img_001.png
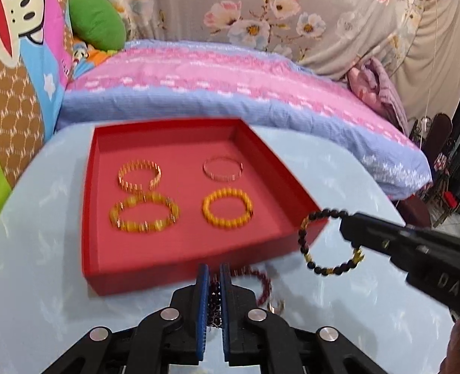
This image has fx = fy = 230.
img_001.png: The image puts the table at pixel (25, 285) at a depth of 14.7 centimetres.
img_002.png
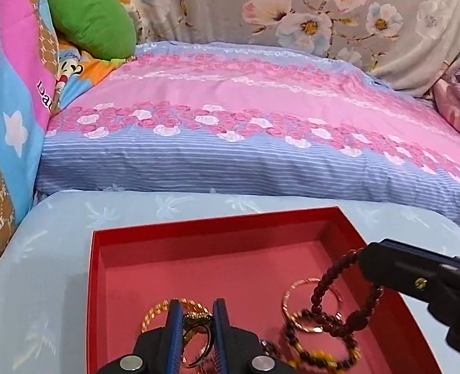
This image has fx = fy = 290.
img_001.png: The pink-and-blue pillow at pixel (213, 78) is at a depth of 61.3 centimetres.
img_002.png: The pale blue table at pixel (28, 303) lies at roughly 19.7 centimetres from the camera.
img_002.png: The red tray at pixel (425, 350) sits 15.9 centimetres from the camera.
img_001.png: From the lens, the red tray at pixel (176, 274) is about 18.2 centimetres away.
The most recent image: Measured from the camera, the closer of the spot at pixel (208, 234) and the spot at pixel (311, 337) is the spot at pixel (311, 337).
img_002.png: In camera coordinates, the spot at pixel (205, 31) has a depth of 98.3 centimetres.
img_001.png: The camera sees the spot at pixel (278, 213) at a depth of 29.5 centimetres.
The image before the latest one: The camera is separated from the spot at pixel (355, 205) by 34.9 centimetres.
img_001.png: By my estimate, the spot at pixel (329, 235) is 28.7 centimetres from the camera.
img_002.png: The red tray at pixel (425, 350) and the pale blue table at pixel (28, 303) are 34.1 centimetres apart.
